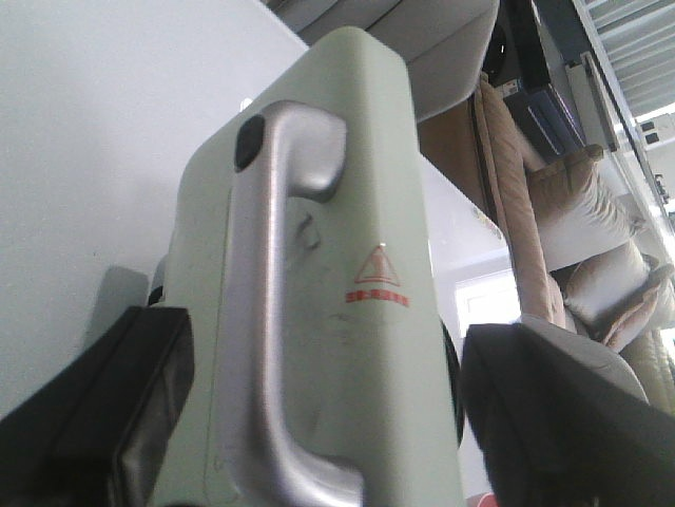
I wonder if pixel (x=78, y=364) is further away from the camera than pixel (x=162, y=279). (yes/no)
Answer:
no
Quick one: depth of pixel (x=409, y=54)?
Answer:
around 1.229 m
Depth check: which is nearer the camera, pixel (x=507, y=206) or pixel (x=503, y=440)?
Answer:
pixel (x=503, y=440)
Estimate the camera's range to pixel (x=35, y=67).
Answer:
around 0.359 m
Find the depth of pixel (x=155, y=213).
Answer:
around 0.401 m
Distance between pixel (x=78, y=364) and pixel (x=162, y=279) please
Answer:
around 0.313 m
